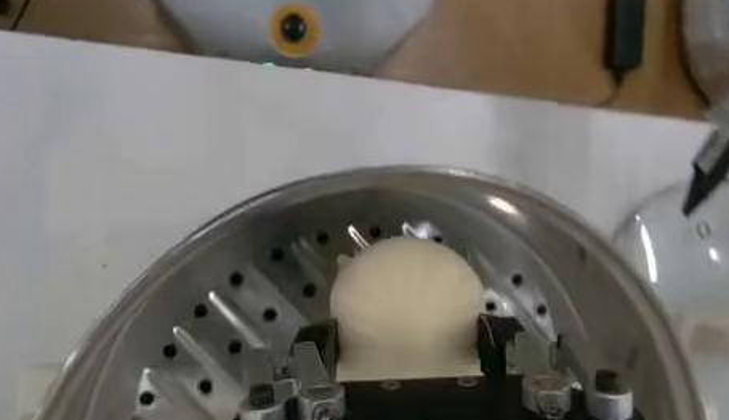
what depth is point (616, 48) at I'd say 1315 millimetres.
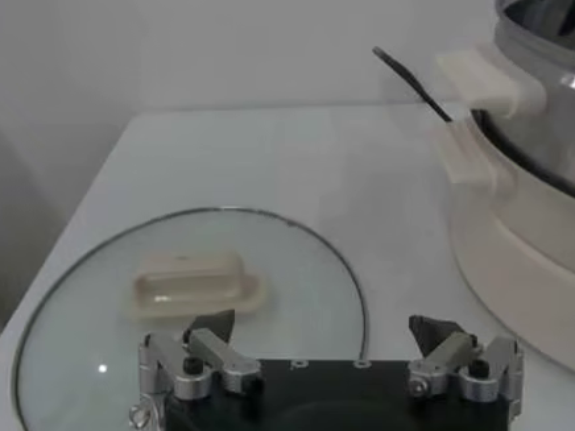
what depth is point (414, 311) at I'd say 360 millimetres.
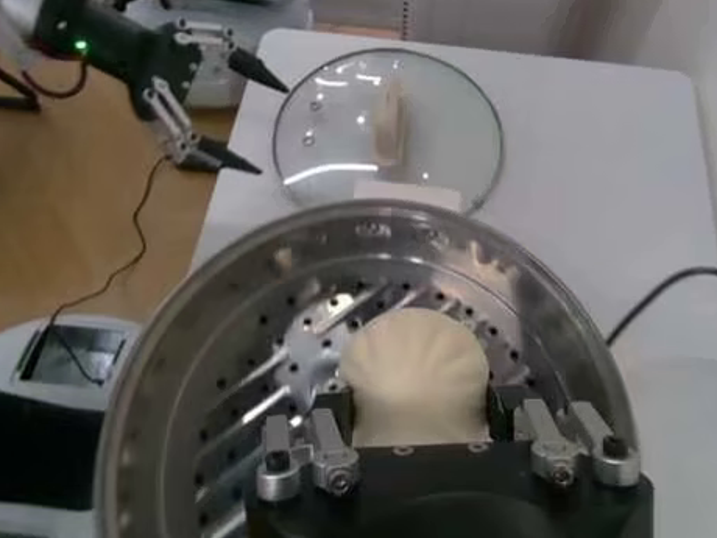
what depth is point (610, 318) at I'd say 510 millimetres.
